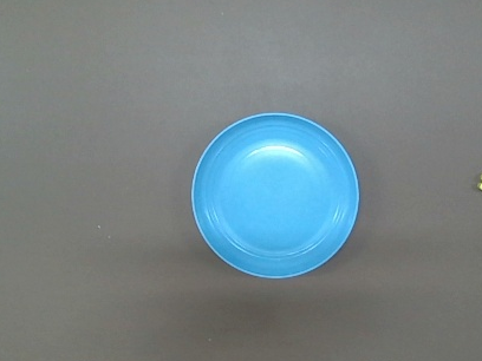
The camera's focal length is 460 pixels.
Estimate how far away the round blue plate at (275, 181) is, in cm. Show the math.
Real size ~ 19.7 cm
Edges: (217, 253), (334, 136)
Size in the image = sqrt((334 - 217)**2 + (253 - 136)**2) = 165 px
Distance = focal length * real size / size in the image = 460 * 19.7 / 165 = 54.9 cm
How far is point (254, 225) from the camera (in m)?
0.566
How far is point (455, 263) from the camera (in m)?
0.573
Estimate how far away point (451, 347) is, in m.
0.586
